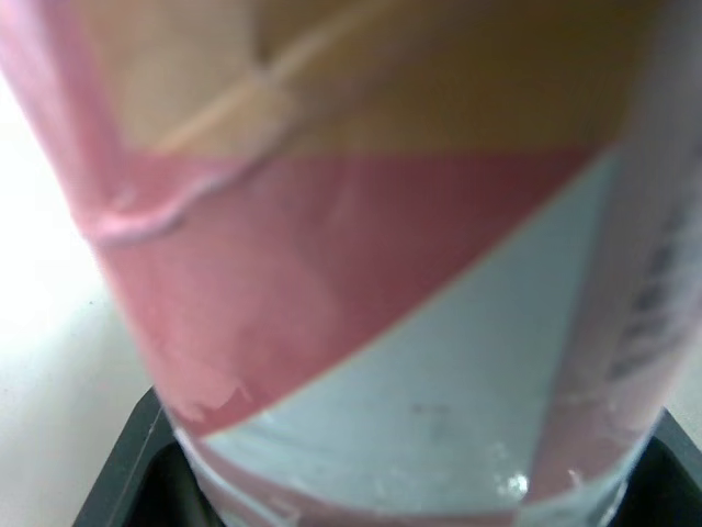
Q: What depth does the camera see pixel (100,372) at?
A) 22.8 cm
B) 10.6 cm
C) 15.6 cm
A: B) 10.6 cm
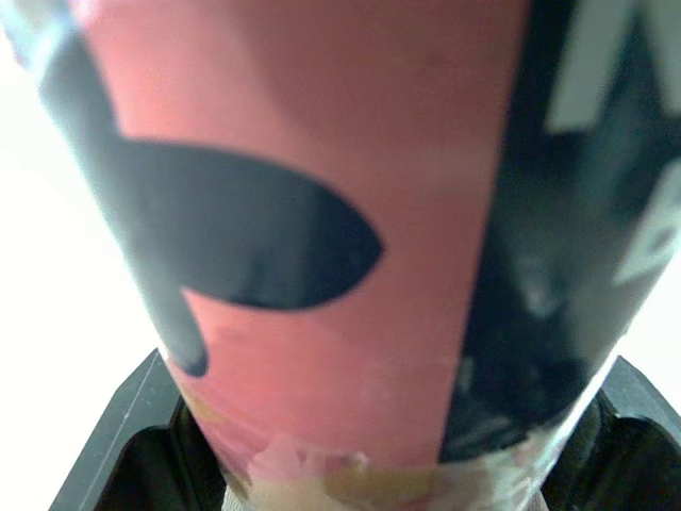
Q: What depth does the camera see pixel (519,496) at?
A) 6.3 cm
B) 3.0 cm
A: A) 6.3 cm
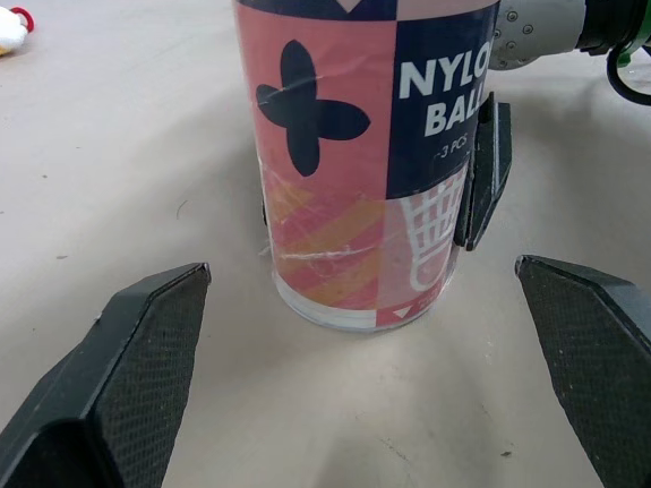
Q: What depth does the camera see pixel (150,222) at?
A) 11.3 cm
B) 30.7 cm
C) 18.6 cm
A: C) 18.6 cm
